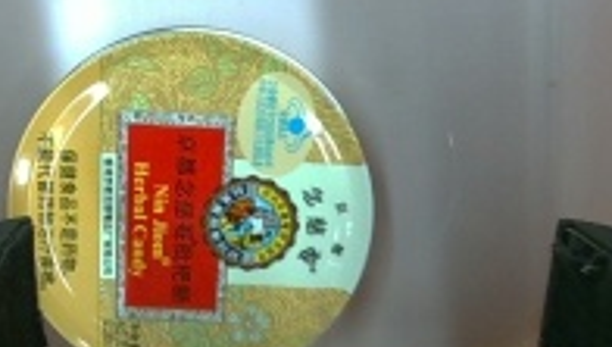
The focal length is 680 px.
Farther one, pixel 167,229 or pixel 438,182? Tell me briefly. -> For pixel 167,229 versus pixel 438,182, the deeper object is pixel 438,182.
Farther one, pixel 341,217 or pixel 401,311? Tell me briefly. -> For pixel 341,217 versus pixel 401,311, the deeper object is pixel 401,311.
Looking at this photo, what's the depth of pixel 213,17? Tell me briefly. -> The distance from the camera to pixel 213,17 is 15 centimetres.
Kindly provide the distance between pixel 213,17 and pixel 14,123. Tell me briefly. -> In the real scene, pixel 213,17 and pixel 14,123 are separated by 5 centimetres, point to point.
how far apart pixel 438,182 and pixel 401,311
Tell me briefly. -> distance from pixel 438,182 to pixel 401,311 is roughly 3 centimetres
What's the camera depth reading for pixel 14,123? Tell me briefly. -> The z-distance from the camera to pixel 14,123 is 14 centimetres.
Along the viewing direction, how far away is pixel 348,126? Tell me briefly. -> The distance from the camera to pixel 348,126 is 13 centimetres.
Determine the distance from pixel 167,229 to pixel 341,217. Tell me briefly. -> The real-world distance between pixel 167,229 and pixel 341,217 is approximately 3 centimetres.
